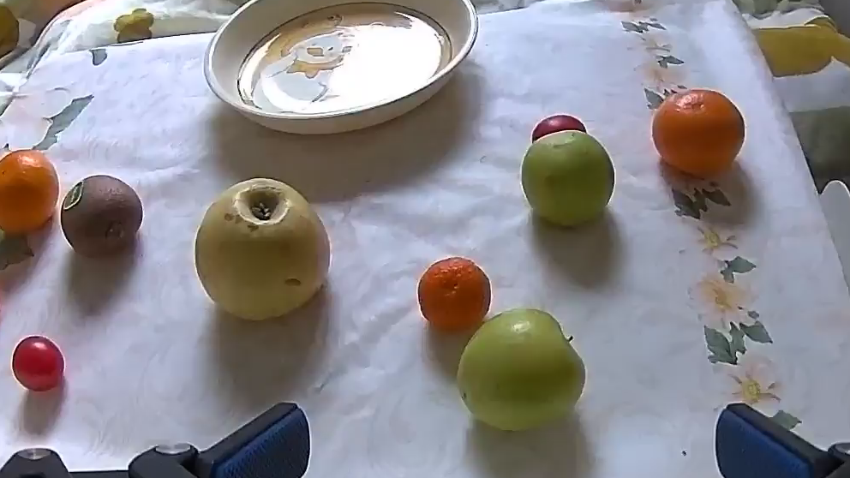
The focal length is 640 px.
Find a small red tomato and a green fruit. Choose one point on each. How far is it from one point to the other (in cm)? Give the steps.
Small red tomato: pixel (38, 364), depth ≈ 26.9 cm
Green fruit: pixel (520, 375), depth ≈ 25.7 cm
Difference across the image ≈ 25.3 cm
Depth difference = 26.9 − 25.7 = 1.2 cm
Total distance = √(difference across the image² + depth difference²) = √(25.3² + 1.2²) = 25.3 cm
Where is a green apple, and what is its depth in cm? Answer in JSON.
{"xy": [263, 252], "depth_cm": 28.1}
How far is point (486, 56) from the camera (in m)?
0.453
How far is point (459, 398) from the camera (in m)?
0.293
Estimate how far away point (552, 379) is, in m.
0.257
